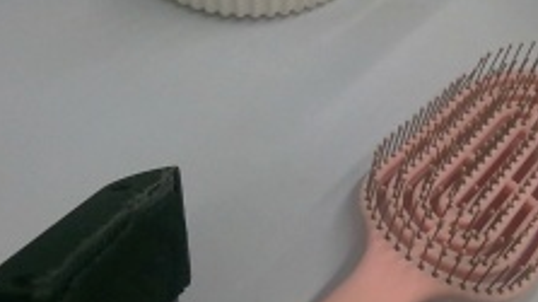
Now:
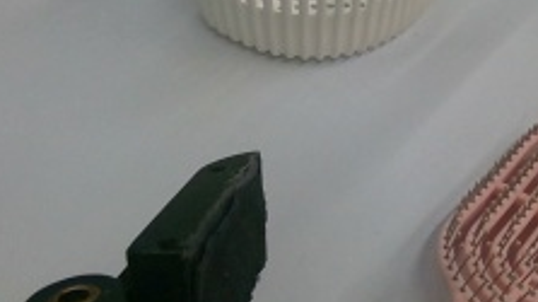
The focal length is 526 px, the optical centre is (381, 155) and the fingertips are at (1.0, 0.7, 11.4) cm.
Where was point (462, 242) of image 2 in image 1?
[384, 186]
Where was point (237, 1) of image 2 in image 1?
out of view
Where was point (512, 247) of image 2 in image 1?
[435, 191]
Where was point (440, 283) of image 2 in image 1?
[359, 223]
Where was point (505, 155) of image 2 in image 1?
[433, 108]
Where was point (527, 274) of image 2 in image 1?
[448, 214]
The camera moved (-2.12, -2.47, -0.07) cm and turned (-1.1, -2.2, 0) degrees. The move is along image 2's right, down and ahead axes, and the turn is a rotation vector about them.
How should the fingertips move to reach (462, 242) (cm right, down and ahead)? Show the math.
Same point in image 1: (384, 186)
Lens distortion: small
Without the rotation = (384, 186) rotated by (1.1, 2.2, 0) degrees = (404, 176)
Disparity in y = 176 - 242 = -66 px
Pixels from centre = 176 - 155 = 21 px
Depth = (focal length · move down - pixels from centre · move ahead) / disparity = (526 · (-2.47) - 21 · (-0.07)) / (-66) = (-1299.22 - (-1.47)) / (-66) = -1297.75 / (-66) = 19.7 cm
Right of the camera = (x - centre x) · depth / focal length = (462 - 381) · 19.7 / 526 = 3.0 cm
Down from the camera = (y - centre y) · depth / focal length = (242 - 155) · 19.7 / 526 = 3.3 cm
From the fingertips = (right, down, depth) - fingertips = (3.0, 3.3, 19.7) - (1.0, 0.7, 11.4) = (2.0, 2.6, 8.3) cm
Is that point where the fingertips would close? no
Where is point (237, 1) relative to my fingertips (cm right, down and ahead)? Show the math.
Same point in image 1: out of view, so can't triangulate
Depth by eye ≈ 23.6 cm
Right of the camera = (x - centre x) · depth / focal length = (237 - 381) · 23.6 / 526 = -6.5 cm
Down from the camera = (y - centre y) · depth / focal length = (1 - 155) · 23.6 / 526 = -6.9 cm
From the fingertips = (right, down, depth) - fingertips = (-6.5, -6.9, 23.6) - (1.0, 0.7, 11.4) = (-7.5, -7.6, 12.2) cm
Is that point where the fingertips would close? no
